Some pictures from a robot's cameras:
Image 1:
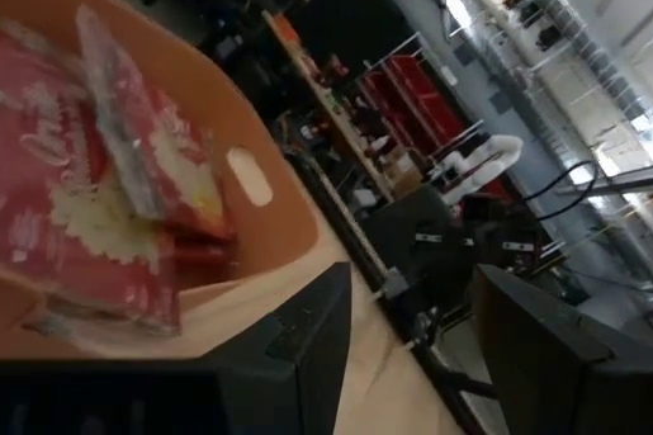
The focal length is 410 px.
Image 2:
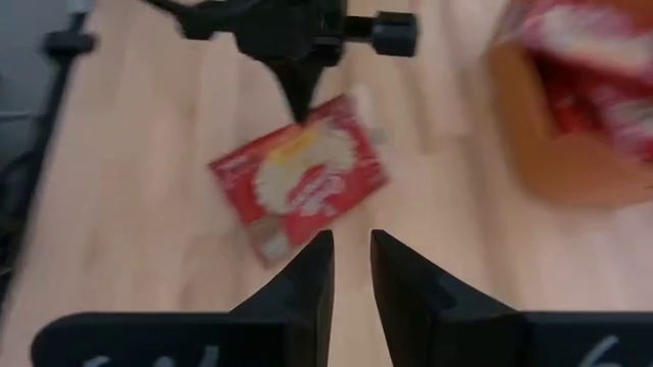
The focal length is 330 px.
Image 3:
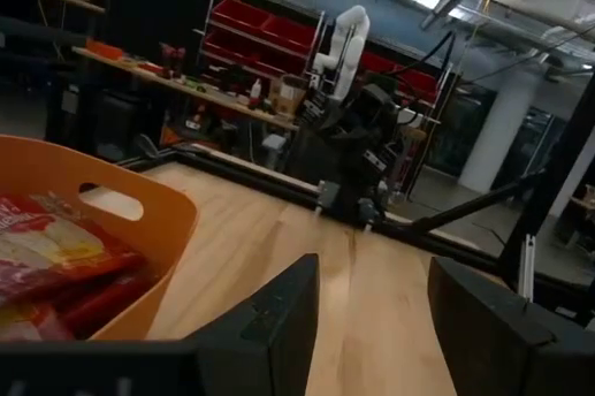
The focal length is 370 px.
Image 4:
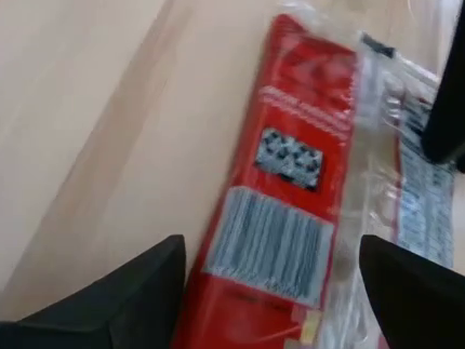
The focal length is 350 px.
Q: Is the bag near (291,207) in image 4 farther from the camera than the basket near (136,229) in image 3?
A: No.
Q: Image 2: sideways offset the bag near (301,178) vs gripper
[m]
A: 0.031 meters left.
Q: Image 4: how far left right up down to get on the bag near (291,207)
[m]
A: 0.005 meters right, 0.009 meters up.
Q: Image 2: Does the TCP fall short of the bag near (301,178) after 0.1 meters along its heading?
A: Yes.
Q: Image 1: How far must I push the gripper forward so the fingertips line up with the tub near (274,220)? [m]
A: 0.228 meters.
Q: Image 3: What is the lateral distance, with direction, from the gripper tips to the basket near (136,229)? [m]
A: 0.194 meters left.
